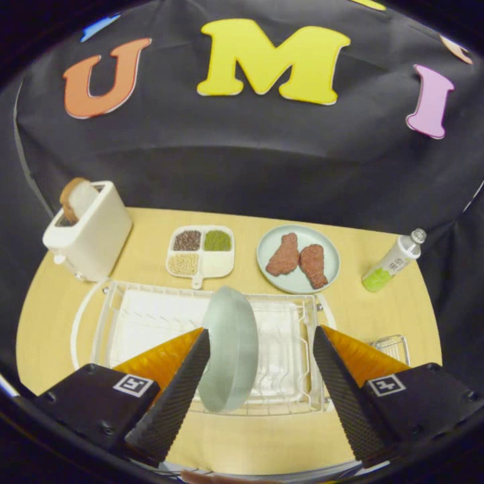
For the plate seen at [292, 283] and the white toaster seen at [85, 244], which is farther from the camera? It's the plate.
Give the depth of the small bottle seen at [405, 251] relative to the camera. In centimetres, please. Looks like 34.9 cm.
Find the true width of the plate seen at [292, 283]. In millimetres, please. Just about 202 mm.
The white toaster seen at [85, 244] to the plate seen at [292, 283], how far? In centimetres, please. Estimated: 45.1 cm.
